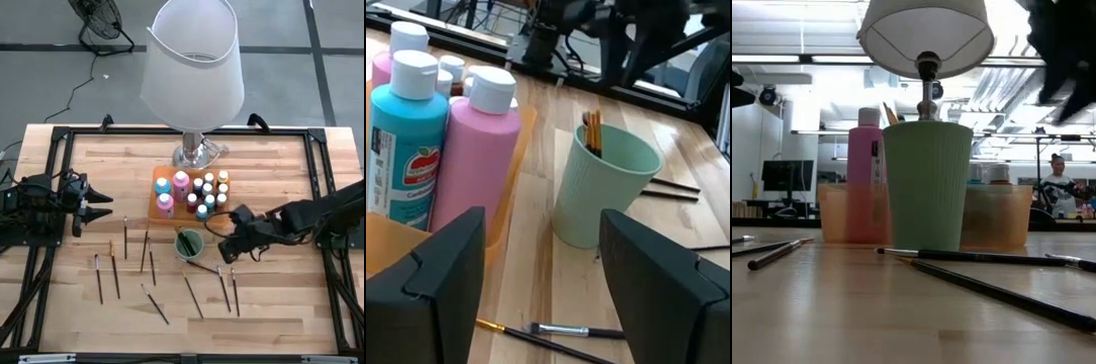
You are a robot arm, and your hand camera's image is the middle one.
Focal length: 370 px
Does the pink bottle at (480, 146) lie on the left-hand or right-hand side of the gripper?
left

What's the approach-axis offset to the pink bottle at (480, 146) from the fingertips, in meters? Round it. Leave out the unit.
0.13

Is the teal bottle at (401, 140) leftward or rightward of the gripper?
left

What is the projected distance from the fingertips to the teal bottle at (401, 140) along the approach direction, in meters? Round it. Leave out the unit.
0.12

